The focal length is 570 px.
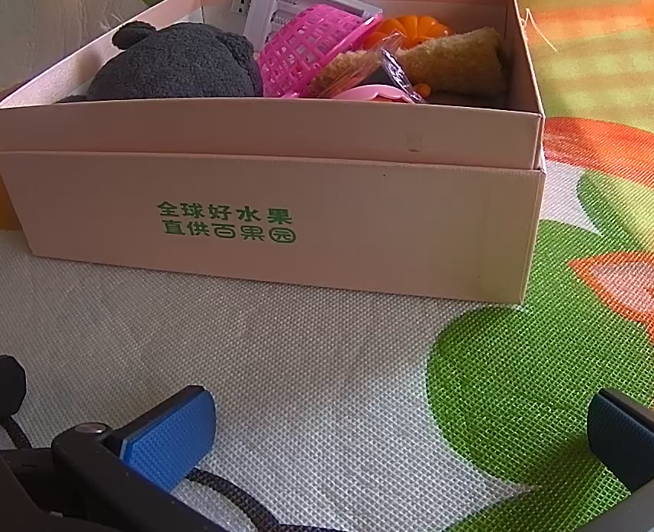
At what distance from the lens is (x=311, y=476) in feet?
0.466

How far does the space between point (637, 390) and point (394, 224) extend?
0.088m

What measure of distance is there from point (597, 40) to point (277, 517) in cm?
32.9

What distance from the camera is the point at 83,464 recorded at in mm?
78

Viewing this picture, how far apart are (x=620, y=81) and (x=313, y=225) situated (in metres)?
0.236

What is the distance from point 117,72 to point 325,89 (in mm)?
87

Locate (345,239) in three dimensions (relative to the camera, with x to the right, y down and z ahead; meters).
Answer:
(0.006, -0.008, 0.178)

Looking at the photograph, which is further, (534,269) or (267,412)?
(534,269)

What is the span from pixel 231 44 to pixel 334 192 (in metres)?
0.099

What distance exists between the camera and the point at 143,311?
7.57 inches

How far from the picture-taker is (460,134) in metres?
0.148

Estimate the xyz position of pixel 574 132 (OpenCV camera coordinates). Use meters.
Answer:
(0.129, -0.071, 0.274)

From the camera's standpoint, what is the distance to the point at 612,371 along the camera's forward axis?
151mm

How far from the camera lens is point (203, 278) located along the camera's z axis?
202 mm

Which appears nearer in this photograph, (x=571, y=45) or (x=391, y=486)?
(x=391, y=486)

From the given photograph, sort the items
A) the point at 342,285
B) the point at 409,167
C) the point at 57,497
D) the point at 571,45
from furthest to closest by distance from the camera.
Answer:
the point at 571,45, the point at 342,285, the point at 409,167, the point at 57,497

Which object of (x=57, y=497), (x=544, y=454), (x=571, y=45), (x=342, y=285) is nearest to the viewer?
(x=57, y=497)

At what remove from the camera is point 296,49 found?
9.74 inches

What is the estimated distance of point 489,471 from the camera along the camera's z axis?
0.448ft

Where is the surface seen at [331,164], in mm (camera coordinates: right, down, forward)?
(1, -29, 162)

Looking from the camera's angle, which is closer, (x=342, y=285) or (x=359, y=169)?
(x=359, y=169)

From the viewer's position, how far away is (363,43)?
25.8 centimetres

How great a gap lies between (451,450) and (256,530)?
0.180 feet
